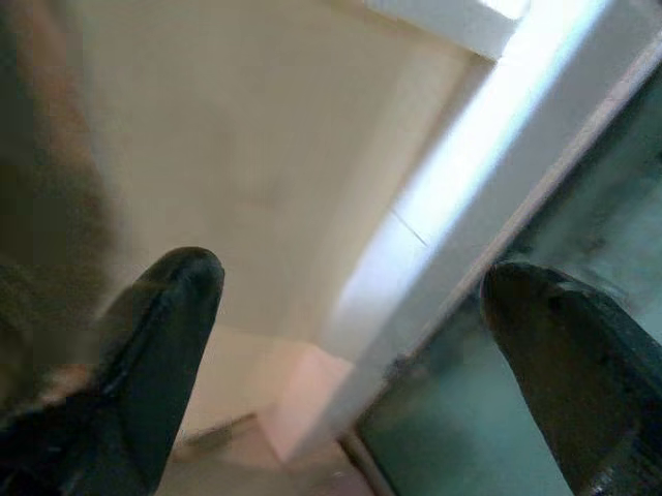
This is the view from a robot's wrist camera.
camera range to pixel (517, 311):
3.5 inches
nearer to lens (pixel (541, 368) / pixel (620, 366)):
pixel (620, 366)
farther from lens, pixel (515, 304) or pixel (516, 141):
pixel (516, 141)
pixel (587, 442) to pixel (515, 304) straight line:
1.1 inches
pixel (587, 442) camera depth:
2.7 inches
